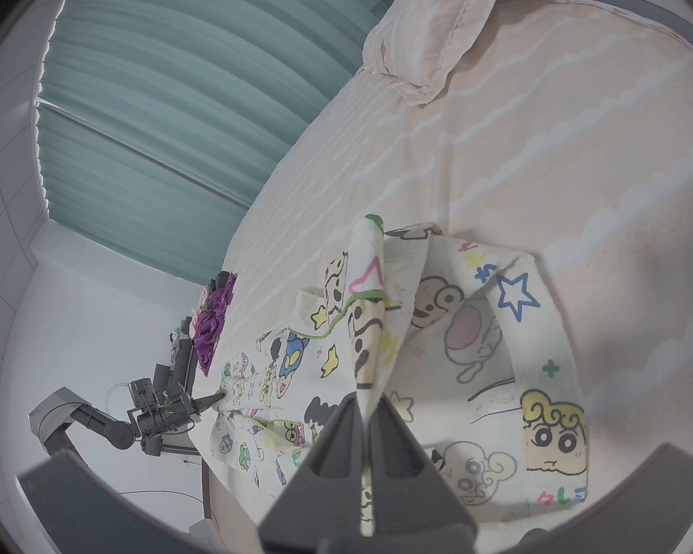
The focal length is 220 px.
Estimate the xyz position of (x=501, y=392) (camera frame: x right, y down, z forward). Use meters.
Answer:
(0.080, 0.060, 0.087)

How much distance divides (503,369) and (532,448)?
0.04 meters

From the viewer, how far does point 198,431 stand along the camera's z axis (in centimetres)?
62.7

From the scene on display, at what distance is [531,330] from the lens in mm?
86

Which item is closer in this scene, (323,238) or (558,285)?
(558,285)

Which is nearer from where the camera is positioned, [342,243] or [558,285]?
[558,285]

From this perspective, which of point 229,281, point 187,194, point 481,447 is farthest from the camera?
point 187,194

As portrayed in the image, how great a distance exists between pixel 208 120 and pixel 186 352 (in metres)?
2.33

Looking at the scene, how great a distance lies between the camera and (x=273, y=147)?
1.33 metres

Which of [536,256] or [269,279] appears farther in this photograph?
[269,279]

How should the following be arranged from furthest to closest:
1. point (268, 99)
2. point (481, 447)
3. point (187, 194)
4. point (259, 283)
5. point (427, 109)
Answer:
point (187, 194) → point (268, 99) → point (259, 283) → point (427, 109) → point (481, 447)

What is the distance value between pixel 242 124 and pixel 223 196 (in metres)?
0.62

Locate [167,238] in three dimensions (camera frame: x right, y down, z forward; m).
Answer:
(-1.859, -0.405, 1.871)

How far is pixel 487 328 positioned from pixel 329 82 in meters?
1.50

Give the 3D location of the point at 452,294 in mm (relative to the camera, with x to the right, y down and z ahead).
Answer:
(60, 10, 115)

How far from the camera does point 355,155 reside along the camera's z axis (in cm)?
33.3

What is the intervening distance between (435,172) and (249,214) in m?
1.33

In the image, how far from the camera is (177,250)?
203.0 centimetres

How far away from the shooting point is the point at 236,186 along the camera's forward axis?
1.55 metres

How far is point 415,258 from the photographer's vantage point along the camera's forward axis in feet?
0.36

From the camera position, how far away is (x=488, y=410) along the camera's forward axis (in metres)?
0.09

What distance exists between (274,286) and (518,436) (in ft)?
1.31

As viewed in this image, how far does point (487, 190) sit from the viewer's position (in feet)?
0.45
